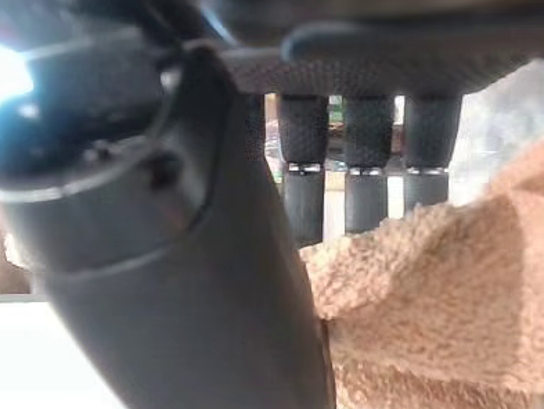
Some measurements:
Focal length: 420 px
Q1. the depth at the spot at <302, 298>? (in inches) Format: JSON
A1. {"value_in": 3}

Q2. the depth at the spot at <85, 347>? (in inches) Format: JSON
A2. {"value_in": 3}

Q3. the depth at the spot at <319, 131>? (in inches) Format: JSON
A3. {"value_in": 6}

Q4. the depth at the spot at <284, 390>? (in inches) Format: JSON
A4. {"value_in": 3}

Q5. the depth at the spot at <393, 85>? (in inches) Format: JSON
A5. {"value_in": 3}

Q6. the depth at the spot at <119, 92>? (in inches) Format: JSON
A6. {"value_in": 2}

